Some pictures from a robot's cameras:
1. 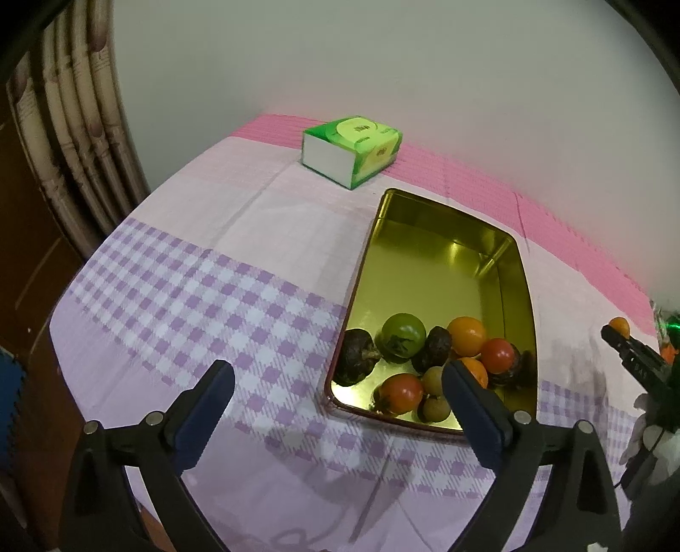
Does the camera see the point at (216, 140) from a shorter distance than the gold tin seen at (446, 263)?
Nope
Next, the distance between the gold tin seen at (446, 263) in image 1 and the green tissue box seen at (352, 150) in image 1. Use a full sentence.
As the crow flies, the gold tin seen at (446, 263) in image 1 to the green tissue box seen at (352, 150) in image 1 is 184 mm.
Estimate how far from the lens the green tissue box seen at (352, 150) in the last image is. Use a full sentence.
The picture puts the green tissue box seen at (352, 150) in the last image at a depth of 300 mm.
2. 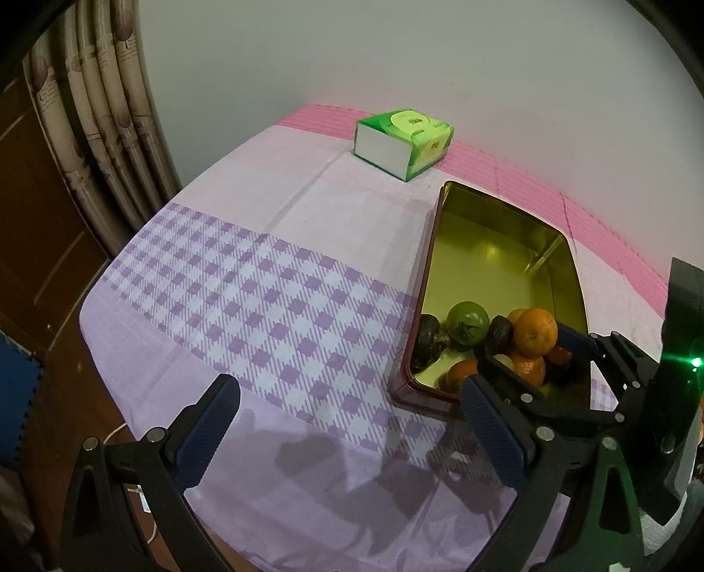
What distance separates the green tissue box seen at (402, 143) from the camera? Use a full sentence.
The depth at the green tissue box seen at (402, 143) is 303 mm.
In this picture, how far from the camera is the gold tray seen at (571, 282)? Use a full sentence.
The gold tray seen at (571, 282) has a depth from the camera of 228 mm.
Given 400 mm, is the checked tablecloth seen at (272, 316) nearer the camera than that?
Yep
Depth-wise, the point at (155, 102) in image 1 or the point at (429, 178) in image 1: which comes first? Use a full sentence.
Between the point at (429, 178) in image 1 and the point at (155, 102) in image 1, the nearer to the camera turns out to be the point at (429, 178) in image 1.
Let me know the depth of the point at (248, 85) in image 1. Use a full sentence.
Relative to the camera, the point at (248, 85) in image 1 sits at a depth of 443 mm.
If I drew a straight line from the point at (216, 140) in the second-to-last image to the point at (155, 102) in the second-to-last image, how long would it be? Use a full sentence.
The straight-line distance between the point at (216, 140) in the second-to-last image and the point at (155, 102) in the second-to-last image is 297 mm.
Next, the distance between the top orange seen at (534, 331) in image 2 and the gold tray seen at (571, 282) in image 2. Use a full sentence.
Taking depth into account, the top orange seen at (534, 331) in image 2 and the gold tray seen at (571, 282) in image 2 are 124 mm apart.
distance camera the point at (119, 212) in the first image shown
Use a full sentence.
Along the camera's viewing axis, the point at (119, 212) in the first image shown is 768 mm out.
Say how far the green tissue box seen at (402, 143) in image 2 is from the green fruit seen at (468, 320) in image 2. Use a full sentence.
Between the green tissue box seen at (402, 143) in image 2 and the green fruit seen at (468, 320) in image 2, the distance is 240 mm.
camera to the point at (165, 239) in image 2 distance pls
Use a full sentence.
The camera is separated from the point at (165, 239) in image 2 by 260 mm.
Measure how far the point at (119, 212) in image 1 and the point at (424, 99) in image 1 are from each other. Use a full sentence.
From the point at (119, 212) in image 1 to the point at (424, 99) in image 1 it is 1136 mm.
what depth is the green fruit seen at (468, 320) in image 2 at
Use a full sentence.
The green fruit seen at (468, 320) in image 2 sits 202 mm from the camera.
